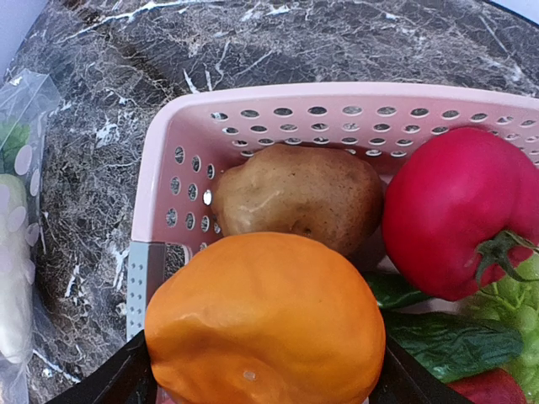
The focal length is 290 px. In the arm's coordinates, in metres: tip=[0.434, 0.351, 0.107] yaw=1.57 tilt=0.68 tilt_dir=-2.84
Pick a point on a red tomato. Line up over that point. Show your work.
Red tomato: pixel (466, 187)
Where the gripper would land: (262, 348)
Gap right in the picture ≈ 0.076 m
Gap up in the picture ≈ 0.055 m
Picture right, in the arm's axes = (cos(yaw), sin(yaw)) = (cos(1.57), sin(1.57)) = (0.001, 1.000)
Picture up, in the arm's axes = (-sin(yaw), cos(yaw)) = (-1.000, 0.001)
Move = gap right × picture right + gap up × picture up = 0.076 × (0.001, 1.000) + 0.055 × (-1.000, 0.001) = (-0.055, 0.076) m
Target = tip + move = (0.434, 0.351) + (-0.055, 0.076) = (0.379, 0.427) m
Distance to move = √((-0.055)² + 0.076²) = 0.094 m
Lined up before moving (within 0.02 m)? 0.094 ≥ 0.02, so no
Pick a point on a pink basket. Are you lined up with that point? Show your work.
Pink basket: pixel (205, 134)
Where the gripper would land: (262, 348)
Gap right in the picture ≈ -0.035 m
Gap up in the picture ≈ 0.094 m
Picture right, in the arm's axes = (cos(yaw), sin(yaw)) = (cos(1.57), sin(1.57)) = (0.001, 1.000)
Picture up, in the arm's axes = (-sin(yaw), cos(yaw)) = (-1.000, 0.001)
Move = gap right × picture right + gap up × picture up = -0.035 × (0.001, 1.000) + 0.094 × (-1.000, 0.001) = (-0.094, -0.035) m
Target = tip + move = (0.434, 0.351) + (-0.094, -0.035) = (0.340, 0.316) m
Distance to move = √((-0.094)² + (-0.035)²) = 0.100 m
Lined up (within 0.02 m)? 0.100 ≥ 0.02, so no
